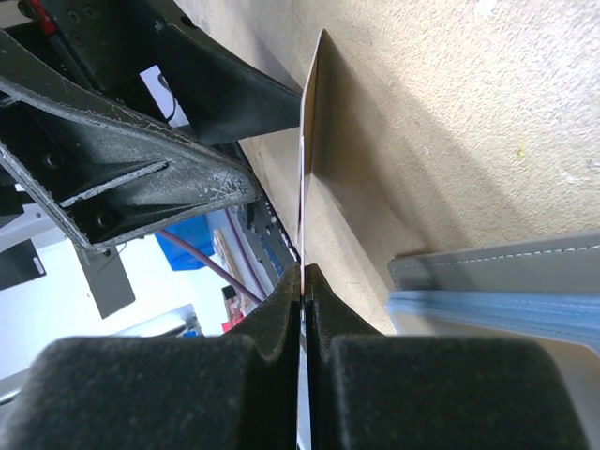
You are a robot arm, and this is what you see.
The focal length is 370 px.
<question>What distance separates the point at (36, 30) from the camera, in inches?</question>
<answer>Looks like 6.0 inches.</answer>
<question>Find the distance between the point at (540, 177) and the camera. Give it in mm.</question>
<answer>88 millimetres.</answer>
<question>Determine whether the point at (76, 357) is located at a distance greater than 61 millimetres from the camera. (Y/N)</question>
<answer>N.</answer>
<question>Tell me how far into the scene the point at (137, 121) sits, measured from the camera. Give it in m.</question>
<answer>Estimated at 0.131 metres.</answer>
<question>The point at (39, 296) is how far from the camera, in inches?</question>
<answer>I'd estimate 102.6 inches.</answer>
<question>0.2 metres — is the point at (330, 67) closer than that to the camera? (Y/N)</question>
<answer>Y.</answer>
